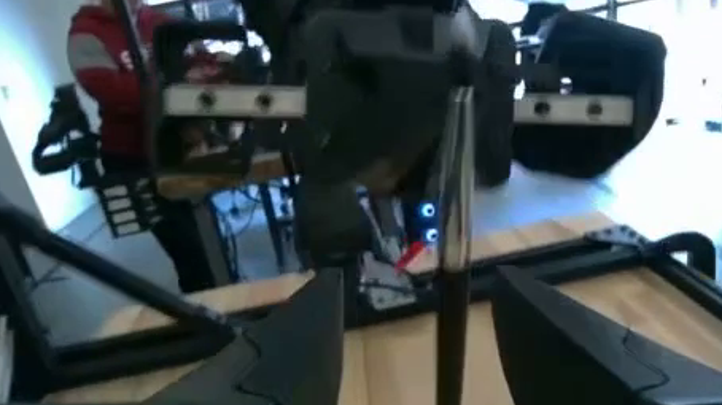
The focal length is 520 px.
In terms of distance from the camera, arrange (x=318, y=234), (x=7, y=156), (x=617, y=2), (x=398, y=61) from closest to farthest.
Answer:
(x=398, y=61), (x=318, y=234), (x=7, y=156), (x=617, y=2)

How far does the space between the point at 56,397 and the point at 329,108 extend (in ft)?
1.962

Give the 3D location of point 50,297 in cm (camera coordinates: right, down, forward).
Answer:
(-175.2, 53.9, 295.9)

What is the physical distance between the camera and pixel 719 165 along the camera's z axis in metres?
2.909

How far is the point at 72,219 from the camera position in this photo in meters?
3.886

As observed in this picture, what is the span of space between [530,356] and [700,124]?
4.255 metres

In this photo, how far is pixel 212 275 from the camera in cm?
173.7

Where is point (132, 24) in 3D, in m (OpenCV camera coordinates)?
(-0.691, -0.541, 1.589)

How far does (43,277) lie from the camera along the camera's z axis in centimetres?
332.4

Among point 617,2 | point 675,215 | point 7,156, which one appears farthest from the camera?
point 617,2

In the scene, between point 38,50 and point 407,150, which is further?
point 38,50

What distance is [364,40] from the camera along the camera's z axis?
0.503 feet

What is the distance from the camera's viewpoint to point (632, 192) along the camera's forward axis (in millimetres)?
2811

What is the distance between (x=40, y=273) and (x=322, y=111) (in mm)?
3826

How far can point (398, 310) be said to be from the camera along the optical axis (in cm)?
59.9

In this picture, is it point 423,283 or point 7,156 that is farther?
point 7,156

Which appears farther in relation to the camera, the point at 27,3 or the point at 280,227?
the point at 27,3

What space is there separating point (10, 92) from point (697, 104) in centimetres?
476.3

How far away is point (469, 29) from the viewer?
6.48 inches

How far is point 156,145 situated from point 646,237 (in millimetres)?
602

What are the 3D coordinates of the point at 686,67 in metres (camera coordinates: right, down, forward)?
(2.555, -1.060, 3.940)

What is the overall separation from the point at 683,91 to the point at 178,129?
450.4 cm

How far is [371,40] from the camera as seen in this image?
15.3 centimetres
